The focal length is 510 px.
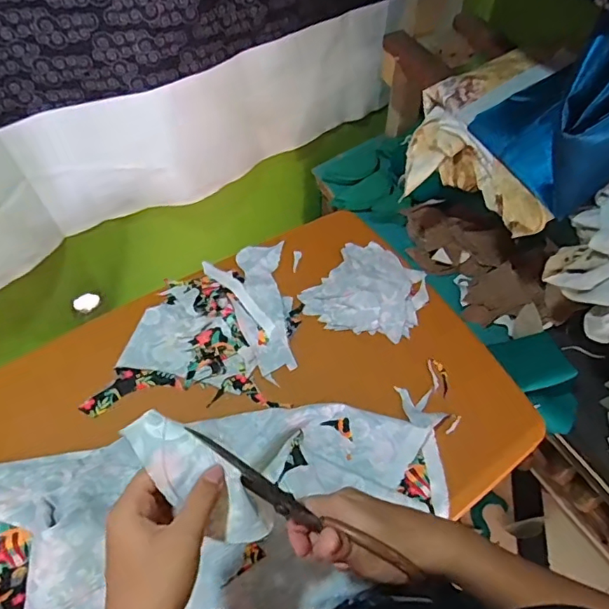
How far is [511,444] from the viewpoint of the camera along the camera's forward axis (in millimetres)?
697

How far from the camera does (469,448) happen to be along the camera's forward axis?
0.735 metres

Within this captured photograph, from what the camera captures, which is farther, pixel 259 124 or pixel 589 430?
pixel 259 124

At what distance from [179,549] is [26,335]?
887mm

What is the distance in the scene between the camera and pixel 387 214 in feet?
3.135

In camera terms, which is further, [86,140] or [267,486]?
[86,140]

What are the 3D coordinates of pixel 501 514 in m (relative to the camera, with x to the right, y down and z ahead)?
(0.500, 0.533, 1.243)

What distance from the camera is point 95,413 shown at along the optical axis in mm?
659

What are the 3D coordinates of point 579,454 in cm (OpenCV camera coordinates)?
(41.4, 22.6, 73.5)

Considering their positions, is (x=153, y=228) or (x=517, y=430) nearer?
(x=517, y=430)

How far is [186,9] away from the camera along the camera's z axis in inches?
28.43

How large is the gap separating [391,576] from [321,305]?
453 mm

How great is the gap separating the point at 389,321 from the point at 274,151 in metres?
0.475

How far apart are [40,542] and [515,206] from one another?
2.104 ft

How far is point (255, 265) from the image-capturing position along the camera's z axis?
0.783 meters

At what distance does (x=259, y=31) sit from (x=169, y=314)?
0.468 meters

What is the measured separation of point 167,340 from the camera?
71.2 centimetres

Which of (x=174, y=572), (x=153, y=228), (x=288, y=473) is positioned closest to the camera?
(x=174, y=572)

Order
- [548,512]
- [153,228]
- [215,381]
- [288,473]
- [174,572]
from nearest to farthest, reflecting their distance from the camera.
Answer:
[174,572]
[288,473]
[215,381]
[153,228]
[548,512]

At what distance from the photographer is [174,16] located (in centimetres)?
72.1

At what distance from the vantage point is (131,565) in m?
0.302

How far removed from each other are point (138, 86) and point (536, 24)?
66.5 cm

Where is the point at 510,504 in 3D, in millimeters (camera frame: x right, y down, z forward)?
(531, 514, 1262)
